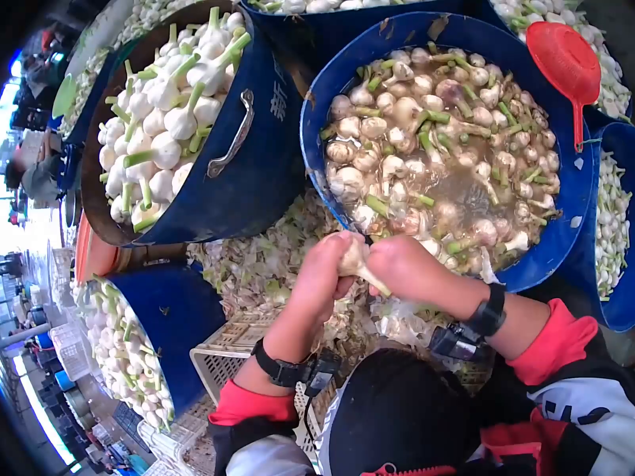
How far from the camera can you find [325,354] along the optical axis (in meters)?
0.28

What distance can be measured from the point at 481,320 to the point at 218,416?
1.077 ft

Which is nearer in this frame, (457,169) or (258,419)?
(258,419)

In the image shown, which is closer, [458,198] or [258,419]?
[258,419]

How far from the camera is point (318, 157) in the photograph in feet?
1.48

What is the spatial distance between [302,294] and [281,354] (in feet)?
0.25

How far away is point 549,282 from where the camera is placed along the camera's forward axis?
34.4cm

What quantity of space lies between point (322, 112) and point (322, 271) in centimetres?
34.2

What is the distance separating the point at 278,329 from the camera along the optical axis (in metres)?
0.26

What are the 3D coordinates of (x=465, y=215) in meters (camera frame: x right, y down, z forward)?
(0.295, -0.046, 0.422)

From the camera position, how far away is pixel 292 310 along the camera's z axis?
256mm

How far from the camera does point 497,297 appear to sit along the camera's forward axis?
0.647 ft

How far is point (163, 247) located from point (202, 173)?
0.78m

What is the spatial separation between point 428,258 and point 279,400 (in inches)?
9.35

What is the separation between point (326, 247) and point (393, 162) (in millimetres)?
258

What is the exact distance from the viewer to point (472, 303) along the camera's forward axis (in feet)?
0.67

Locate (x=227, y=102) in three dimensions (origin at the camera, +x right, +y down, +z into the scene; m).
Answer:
(-0.127, -0.183, 0.279)

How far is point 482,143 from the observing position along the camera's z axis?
0.40 m

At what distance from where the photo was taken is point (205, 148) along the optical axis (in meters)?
0.28

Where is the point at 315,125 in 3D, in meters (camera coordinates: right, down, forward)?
(-0.008, -0.211, 0.423)
